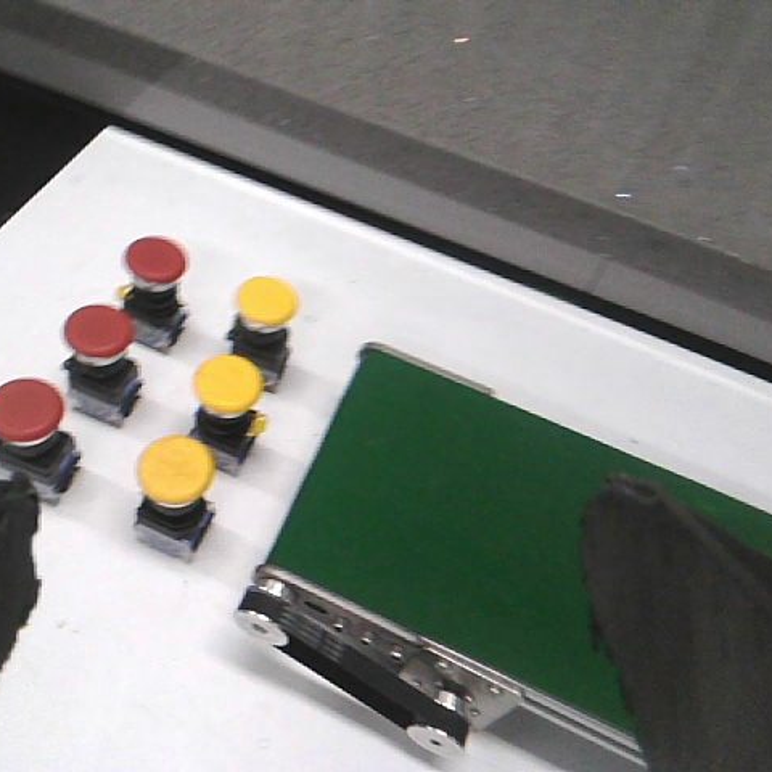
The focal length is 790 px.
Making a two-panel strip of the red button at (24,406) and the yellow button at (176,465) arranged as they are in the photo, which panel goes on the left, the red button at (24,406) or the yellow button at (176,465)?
the red button

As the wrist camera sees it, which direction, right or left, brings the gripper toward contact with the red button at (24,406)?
left

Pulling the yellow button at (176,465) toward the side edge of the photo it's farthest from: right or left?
right

